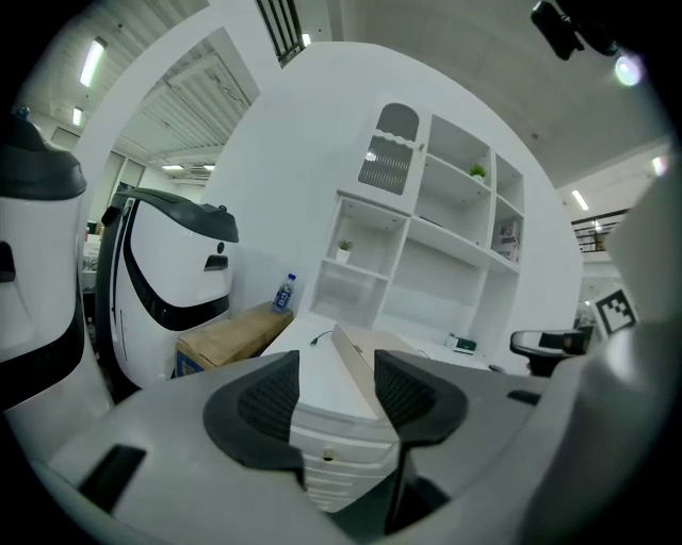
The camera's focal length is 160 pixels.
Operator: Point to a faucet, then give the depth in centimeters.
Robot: I'd need a view that shows the faucet, and this one doesn't.
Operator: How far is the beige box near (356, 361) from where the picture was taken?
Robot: Approximately 34.3 cm.
